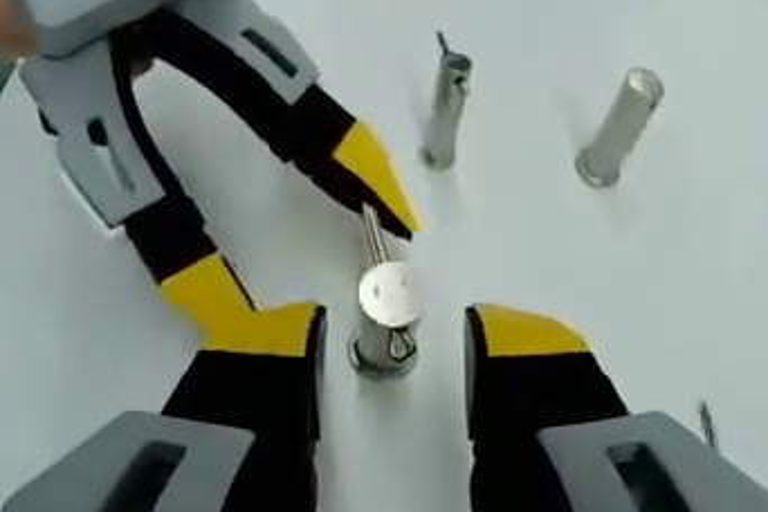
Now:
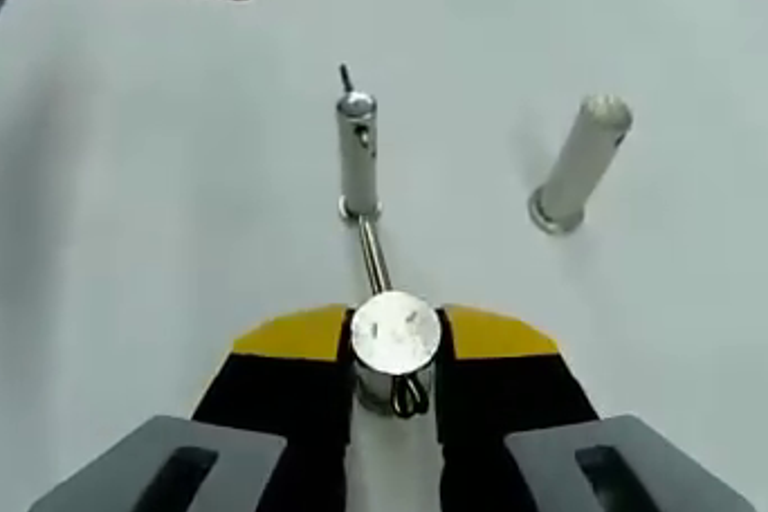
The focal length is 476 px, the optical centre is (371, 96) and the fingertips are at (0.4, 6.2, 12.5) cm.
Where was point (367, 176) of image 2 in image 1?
[452, 125]
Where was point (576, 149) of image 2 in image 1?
[617, 117]
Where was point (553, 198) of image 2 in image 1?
[596, 158]
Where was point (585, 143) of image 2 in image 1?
[625, 113]
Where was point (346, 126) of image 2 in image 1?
[448, 78]
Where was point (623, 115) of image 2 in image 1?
[658, 91]
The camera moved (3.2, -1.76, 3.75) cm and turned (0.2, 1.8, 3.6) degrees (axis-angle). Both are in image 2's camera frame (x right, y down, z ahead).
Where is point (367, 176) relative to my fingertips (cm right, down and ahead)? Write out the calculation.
Same point in image 1: (452, 125)
Lens distortion: small
Corrected for the turn = (452, 125) rotated by (-0.2, -1.8, -3.6) degrees = (438, 122)
Disparity in x = 438 - 367 = 71 px
Pixels from centre = 438 - 371 = 67 px
Depth = (focal length * move right - pixels from centre * move ahead) / disparity = (476 * 3.2 - 67 * 3.75) / 71 = (1523.2 - 251.25) / 71 = 1271.95 / 71 = 17.9 cm
Right of the camera = (x - centre x) * depth / focal length = (367 - 371) * 17.9 / 476 = -0.2 cm
Down from the camera = (y - centre y) * depth / focal length = (176 - 96) * 17.9 / 476 = 3.0 cm
Offset = (right, down, depth) - fingertips = (-0.2, 3.0, 17.9) - (0.4, 6.2, 12.5) = (-0.6, -3.2, 5.4) cm
Between the fingers? no
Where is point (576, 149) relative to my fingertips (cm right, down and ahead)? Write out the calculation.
Same point in image 1: (617, 117)
Lens distortion: too large to triangulate
Depth by eye: about 16.0 cm
Right of the camera: about 7.4 cm
Down from the camera: about 1.9 cm
Offset = (right, down, depth) - fingertips = (7.4, 1.9, 16.0) - (0.4, 6.2, 12.5) = (7.0, -4.3, 3.5) cm
Between the fingers? no
